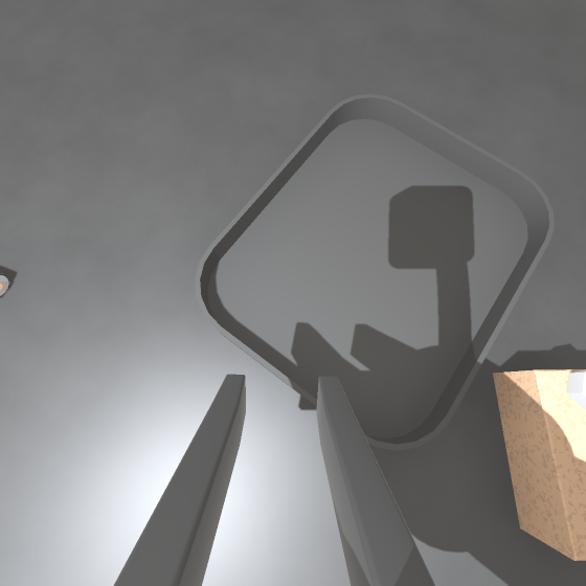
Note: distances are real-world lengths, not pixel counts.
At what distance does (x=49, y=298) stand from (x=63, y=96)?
177 millimetres

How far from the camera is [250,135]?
26.9cm

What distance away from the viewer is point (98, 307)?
227 millimetres

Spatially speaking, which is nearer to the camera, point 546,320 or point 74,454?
point 74,454

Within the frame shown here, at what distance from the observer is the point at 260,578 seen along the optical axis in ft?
0.610

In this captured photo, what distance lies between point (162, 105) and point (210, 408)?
271mm

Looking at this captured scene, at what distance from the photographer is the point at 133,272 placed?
9.22 inches

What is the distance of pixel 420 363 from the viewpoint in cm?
21.8

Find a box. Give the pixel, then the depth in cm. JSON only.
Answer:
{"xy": [546, 456], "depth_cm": 17.5}

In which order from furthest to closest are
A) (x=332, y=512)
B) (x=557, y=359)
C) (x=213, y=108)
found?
1. (x=213, y=108)
2. (x=557, y=359)
3. (x=332, y=512)

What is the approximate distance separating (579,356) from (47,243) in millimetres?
383

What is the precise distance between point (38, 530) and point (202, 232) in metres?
0.205

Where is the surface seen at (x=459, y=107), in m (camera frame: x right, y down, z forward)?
(0.143, -0.159, 0.282)

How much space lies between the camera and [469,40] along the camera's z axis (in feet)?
0.998

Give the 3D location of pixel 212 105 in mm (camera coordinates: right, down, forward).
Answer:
(-67, -158, 277)

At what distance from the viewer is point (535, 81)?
292 millimetres

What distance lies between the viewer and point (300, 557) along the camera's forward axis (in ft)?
0.621

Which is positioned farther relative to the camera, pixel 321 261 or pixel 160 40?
pixel 160 40
